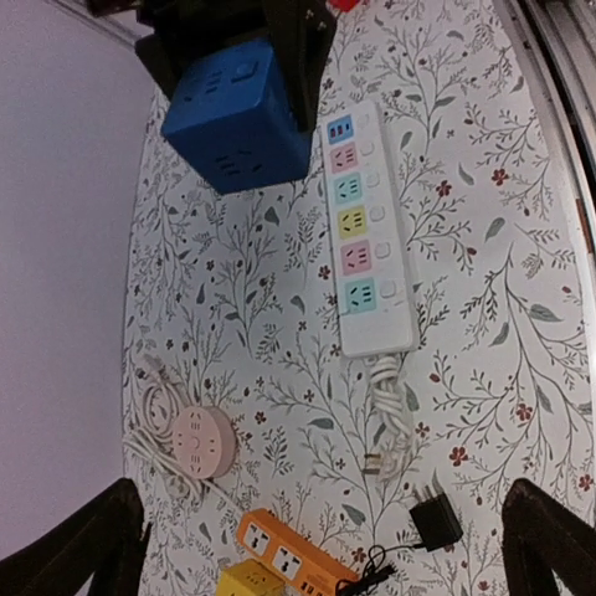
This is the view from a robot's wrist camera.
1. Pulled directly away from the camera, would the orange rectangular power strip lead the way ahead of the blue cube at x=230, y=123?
yes
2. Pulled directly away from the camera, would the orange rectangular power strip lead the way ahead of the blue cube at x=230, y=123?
yes
